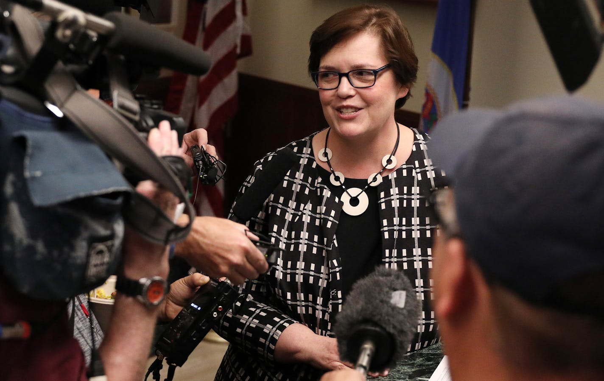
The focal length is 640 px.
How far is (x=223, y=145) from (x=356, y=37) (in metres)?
2.51

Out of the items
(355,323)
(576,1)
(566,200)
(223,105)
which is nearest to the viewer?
(566,200)

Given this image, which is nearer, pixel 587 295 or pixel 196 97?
pixel 587 295

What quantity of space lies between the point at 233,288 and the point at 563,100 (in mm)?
1001

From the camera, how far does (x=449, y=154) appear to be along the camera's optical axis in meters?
0.77

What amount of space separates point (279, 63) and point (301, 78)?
224 mm

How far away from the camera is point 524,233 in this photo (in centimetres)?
65

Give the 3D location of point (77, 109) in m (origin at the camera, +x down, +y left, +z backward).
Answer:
(-0.10, 0.29, -0.81)

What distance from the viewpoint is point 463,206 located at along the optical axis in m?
0.71

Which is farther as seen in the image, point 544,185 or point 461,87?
point 461,87

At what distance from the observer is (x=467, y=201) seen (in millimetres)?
700

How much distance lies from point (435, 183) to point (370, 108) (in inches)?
11.9

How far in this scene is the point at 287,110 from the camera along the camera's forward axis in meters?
4.07

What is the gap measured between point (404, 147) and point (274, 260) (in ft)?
2.70

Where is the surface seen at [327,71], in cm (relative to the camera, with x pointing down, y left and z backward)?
(-37, -8, -196)

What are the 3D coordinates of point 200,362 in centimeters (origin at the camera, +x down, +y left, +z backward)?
(96, 57, -354)

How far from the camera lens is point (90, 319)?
116cm

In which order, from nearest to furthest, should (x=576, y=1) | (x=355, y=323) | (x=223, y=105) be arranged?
(x=576, y=1) < (x=355, y=323) < (x=223, y=105)

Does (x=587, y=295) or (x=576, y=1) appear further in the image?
(x=576, y=1)

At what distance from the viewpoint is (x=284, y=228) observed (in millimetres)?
1905

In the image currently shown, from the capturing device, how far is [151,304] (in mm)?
970

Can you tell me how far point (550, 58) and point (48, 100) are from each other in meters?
2.44

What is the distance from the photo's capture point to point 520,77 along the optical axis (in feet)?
9.45
